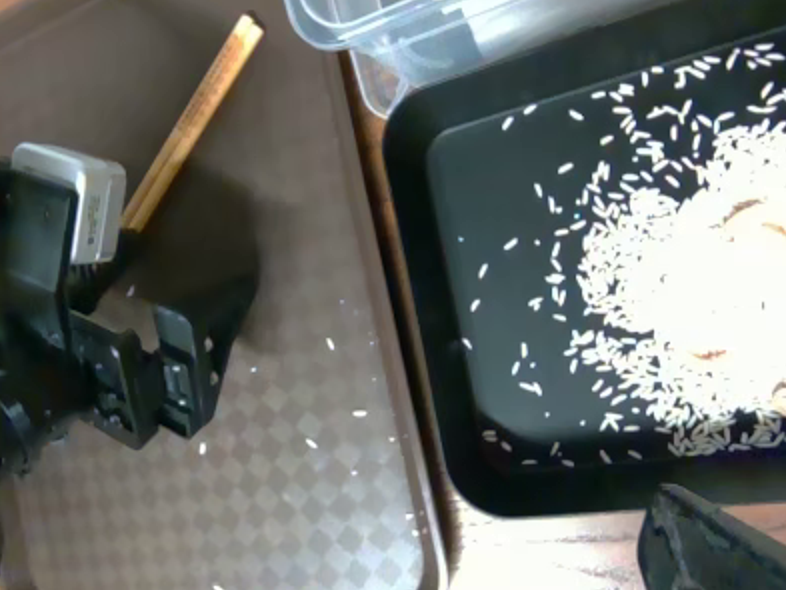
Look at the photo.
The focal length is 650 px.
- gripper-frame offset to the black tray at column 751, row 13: 17 centimeters right / 7 centimeters up / 21 centimeters forward.
